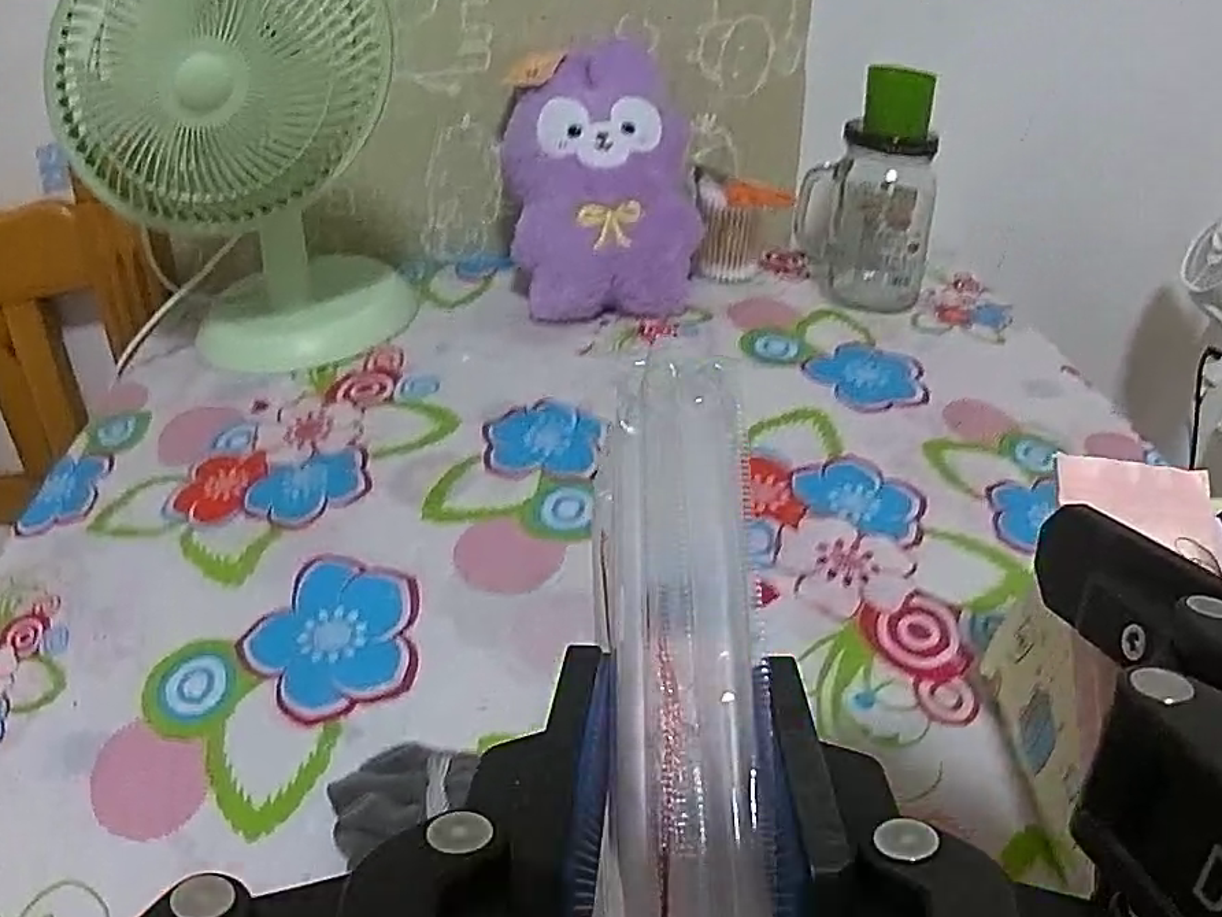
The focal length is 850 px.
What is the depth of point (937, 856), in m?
0.072
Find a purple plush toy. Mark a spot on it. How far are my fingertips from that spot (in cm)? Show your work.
Where the fingertips would meet: pixel (670, 677), depth ~ 13.1 cm
Purple plush toy: pixel (606, 232), depth ~ 57.3 cm
Forward = object depth - fingertip depth = 57.3 - 13.1 = 44.2 cm
Right of the fingertips ~ -4.6 cm
Down from the fingertips ~ -19.1 cm
Straight-line distance = sqrt(forward**2 + right**2 + down**2) = sqrt(44.2**2 + (-4.6)**2 + (-19.1)**2) = 48.4 cm
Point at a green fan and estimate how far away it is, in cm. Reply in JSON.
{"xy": [218, 47], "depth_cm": 36.8}
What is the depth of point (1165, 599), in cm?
10.2
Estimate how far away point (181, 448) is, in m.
0.452
